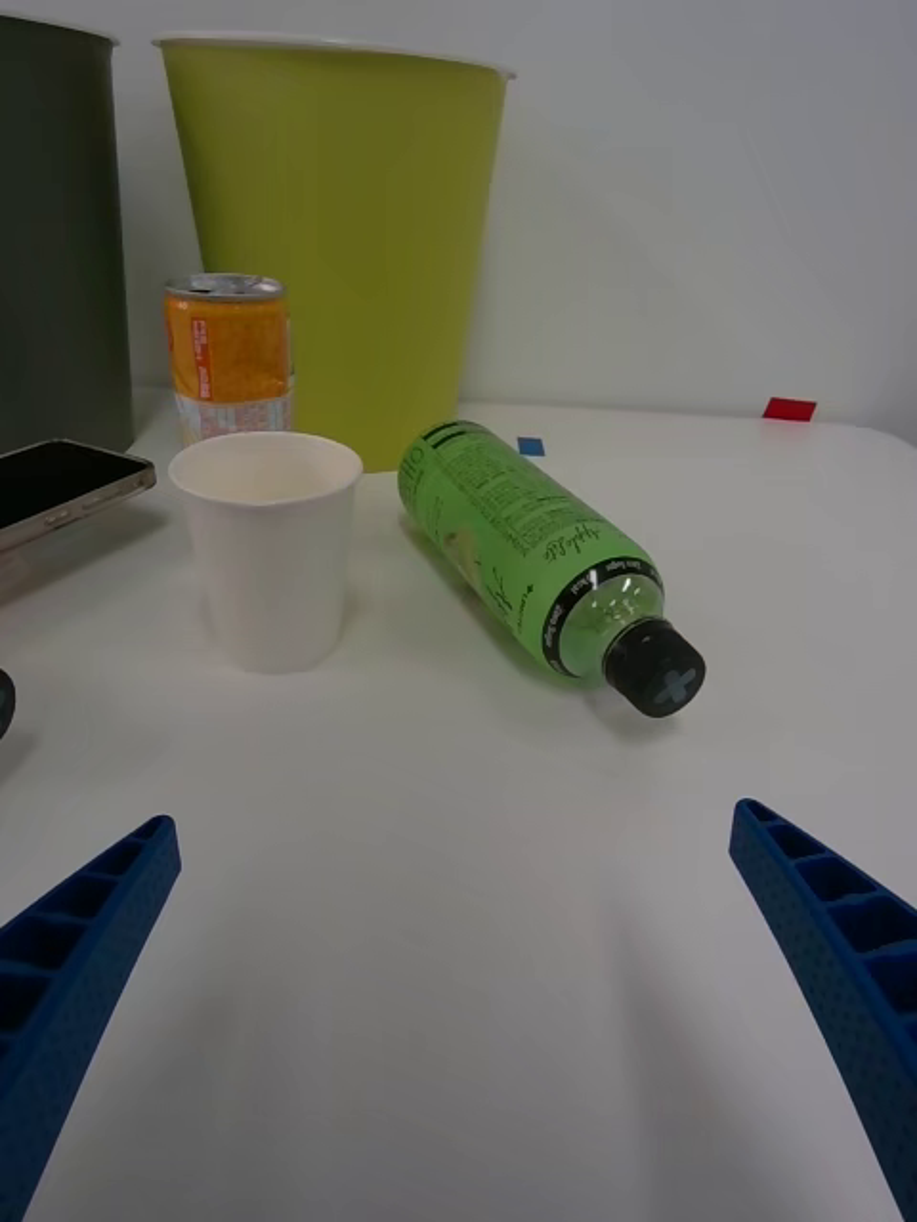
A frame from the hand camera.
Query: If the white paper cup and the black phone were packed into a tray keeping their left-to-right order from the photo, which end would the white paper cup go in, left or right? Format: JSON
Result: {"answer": "right"}
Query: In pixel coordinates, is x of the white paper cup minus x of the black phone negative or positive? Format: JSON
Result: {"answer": "positive"}
